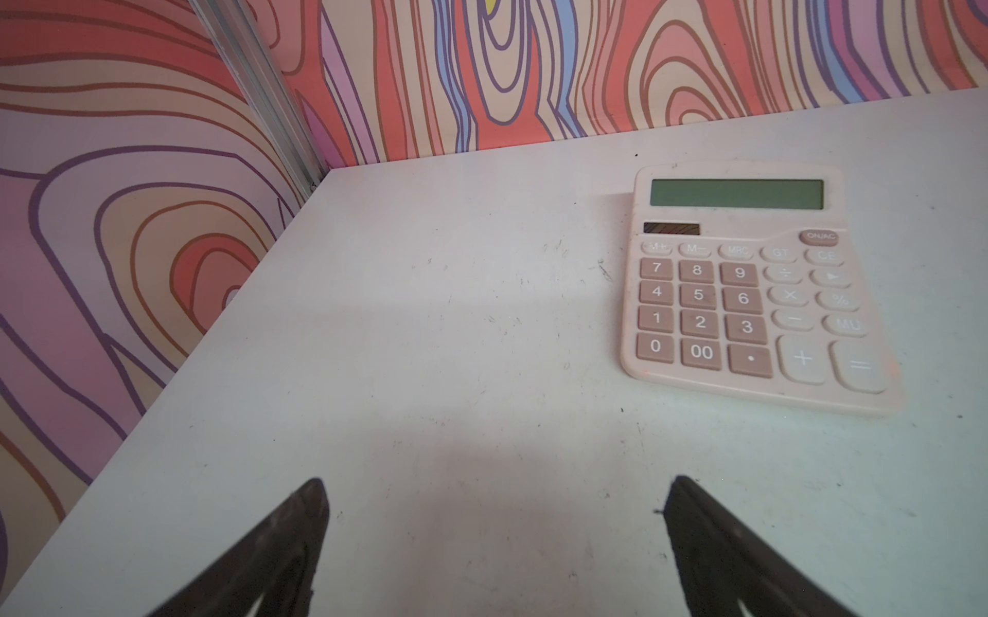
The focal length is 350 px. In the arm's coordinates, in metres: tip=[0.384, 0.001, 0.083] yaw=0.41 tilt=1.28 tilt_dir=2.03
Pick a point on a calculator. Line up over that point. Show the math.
Calculator: at (749, 318)
Where the gripper would land: (518, 568)
Offset right in the image ≈ 0.128 m
Offset up in the image ≈ 0.092 m
Image right, in the arm's axes = (cos(yaw), sin(yaw)) = (cos(0.41), sin(0.41)) = (0.917, 0.399)
Image up, in the arm's axes = (-sin(yaw), cos(yaw)) = (-0.399, 0.917)
Move = offset right × image right + offset up × image up = 0.128 × (0.917, 0.399) + 0.092 × (-0.399, 0.917) = (0.081, 0.135) m
Goal = tip + move = (0.384, 0.001) + (0.081, 0.135) = (0.465, 0.136) m
Distance to move = √(0.081² + 0.135²) = 0.157 m
Lined up to begin with (within 0.02 m)? 0.157 ≥ 0.02, so no
